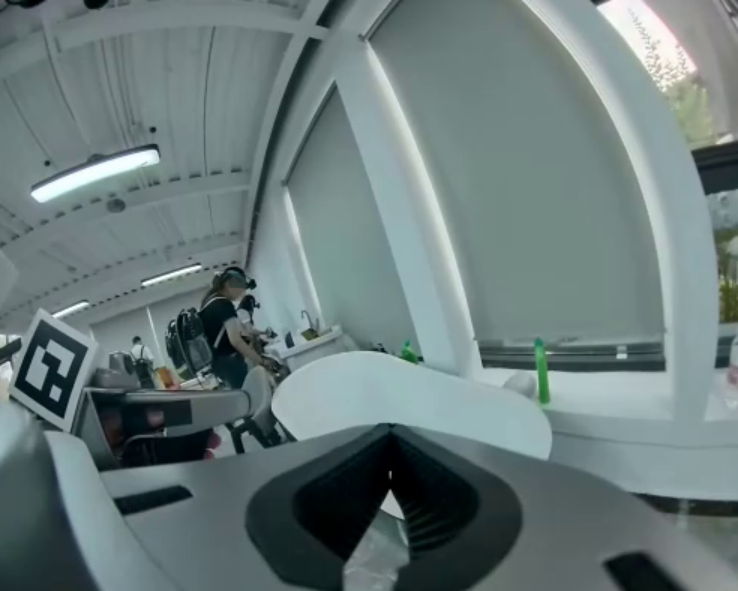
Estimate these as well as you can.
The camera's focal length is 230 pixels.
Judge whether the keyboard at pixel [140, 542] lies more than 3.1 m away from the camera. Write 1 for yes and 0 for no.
keyboard not visible
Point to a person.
[224, 329]
